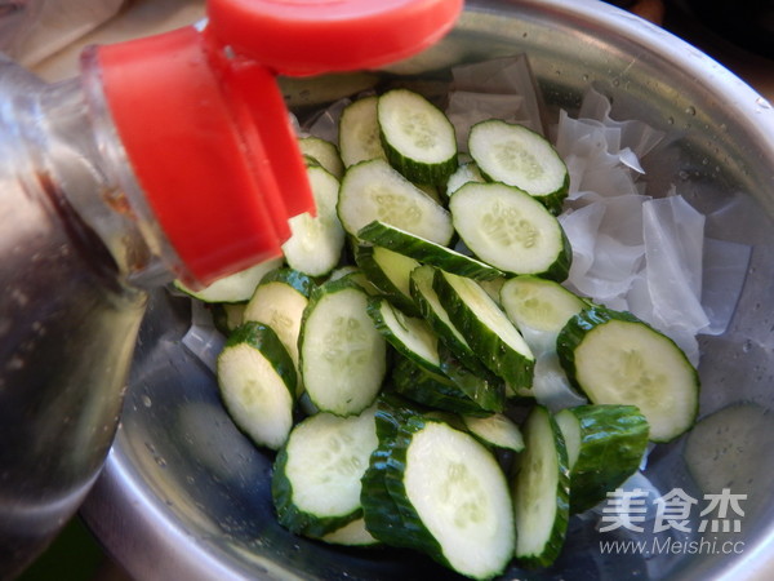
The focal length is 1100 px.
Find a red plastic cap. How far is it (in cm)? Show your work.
Location: (205, 151)
Edge pixels: (148, 38), (265, 257)
Size in the image = √((265 - 148)² + (257 - 38)²) = 248 px
Physical size ≈ 3.7 cm
Depth = focal length · physical size / size in the image = 1100 · 3.7 / 248 = 16.4 cm
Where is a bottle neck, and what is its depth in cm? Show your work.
Location: (96, 174)
Edge pixels: (44, 84), (158, 285)
Size in the image = √((158 - 44)² + (285 - 84)²) = 231 px
Physical size ≈ 3.6 cm
Depth = focal length · physical size / size in the image = 1100 · 3.6 / 231 = 17.1 cm
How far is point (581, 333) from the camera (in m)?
0.255
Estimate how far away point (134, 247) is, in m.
0.175
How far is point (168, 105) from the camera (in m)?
0.160
